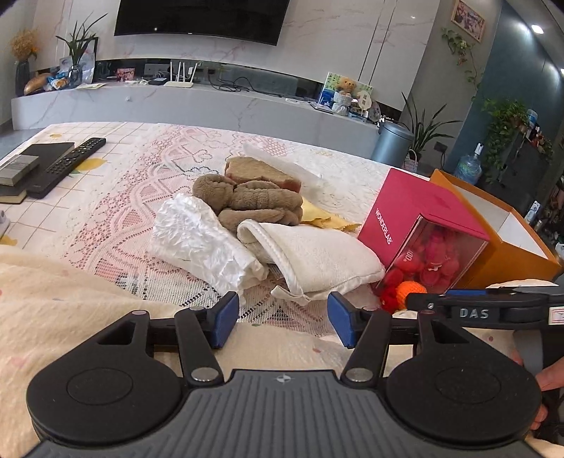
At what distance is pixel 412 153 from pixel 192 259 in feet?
6.87

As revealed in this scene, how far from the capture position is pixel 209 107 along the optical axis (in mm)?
1543

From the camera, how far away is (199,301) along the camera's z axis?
23.3cm

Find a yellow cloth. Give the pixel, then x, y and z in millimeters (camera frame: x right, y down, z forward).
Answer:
(324, 220), at (54, -19, 350)

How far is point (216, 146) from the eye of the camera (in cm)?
51.1

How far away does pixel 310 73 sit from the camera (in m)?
1.69

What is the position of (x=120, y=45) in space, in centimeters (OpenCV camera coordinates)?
(-122.9, -142.0, 128.5)

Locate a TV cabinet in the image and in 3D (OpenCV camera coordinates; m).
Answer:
(211, 106), at (-0.478, -0.845, 1.541)

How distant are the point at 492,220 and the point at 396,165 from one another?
1381 millimetres

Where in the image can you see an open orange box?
(500, 233)

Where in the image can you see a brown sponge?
(260,173)

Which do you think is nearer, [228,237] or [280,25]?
[228,237]

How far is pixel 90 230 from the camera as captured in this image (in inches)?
10.06

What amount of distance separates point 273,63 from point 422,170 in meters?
1.67

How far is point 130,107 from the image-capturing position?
142.7 cm

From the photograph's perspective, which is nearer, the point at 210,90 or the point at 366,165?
the point at 366,165

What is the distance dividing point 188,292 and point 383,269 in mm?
203

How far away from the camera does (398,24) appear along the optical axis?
55.24 inches

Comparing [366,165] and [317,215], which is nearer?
[317,215]

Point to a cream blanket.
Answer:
[53, 299]

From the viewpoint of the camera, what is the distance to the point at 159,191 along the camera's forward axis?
0.35 m

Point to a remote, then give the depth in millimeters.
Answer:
(67, 166), 321 millimeters

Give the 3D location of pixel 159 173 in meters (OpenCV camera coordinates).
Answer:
(-0.202, -0.098, 0.384)
